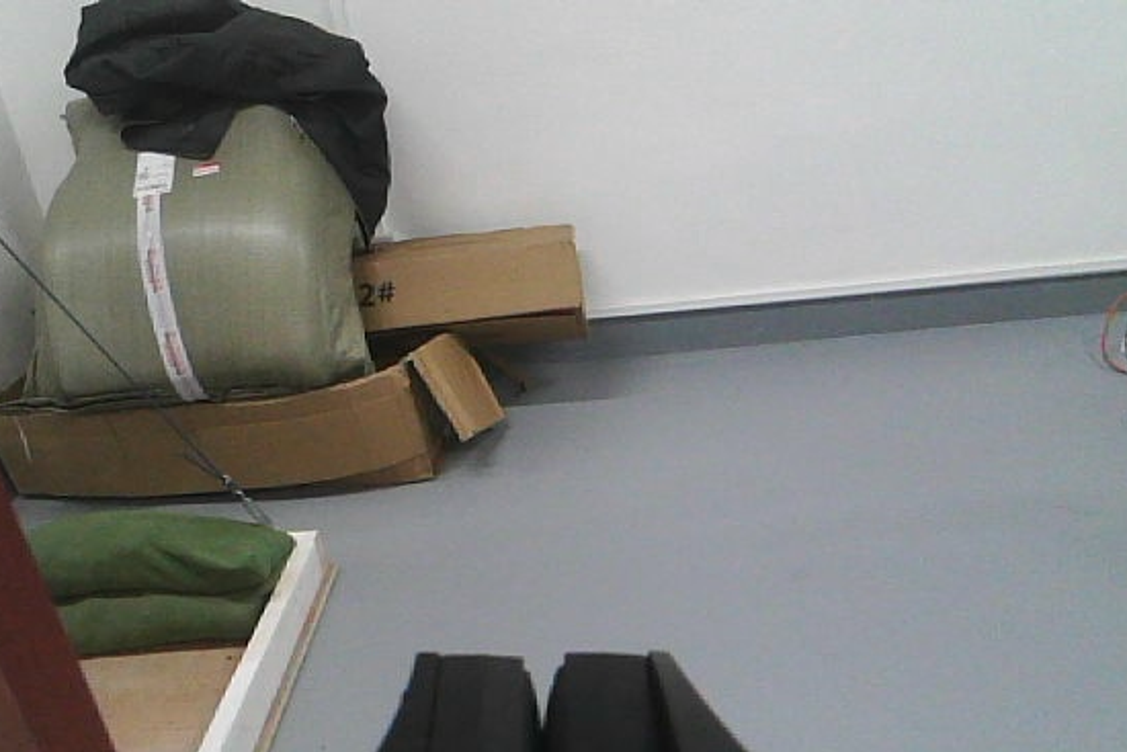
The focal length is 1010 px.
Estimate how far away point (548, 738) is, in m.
0.12
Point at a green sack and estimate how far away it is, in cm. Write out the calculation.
Pixel: (140, 552)
Endpoints: (159, 511), (162, 593)
Apparent size = √((162 − 159)² + (593 − 511)²) = 82 px
Actual size ≈ 13.6 cm
Distance = focal length × actual size ÷ apparent size = 1010 × 13.6 ÷ 82 = 167.5 cm
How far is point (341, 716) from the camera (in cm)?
148.0
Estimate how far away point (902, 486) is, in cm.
184.6
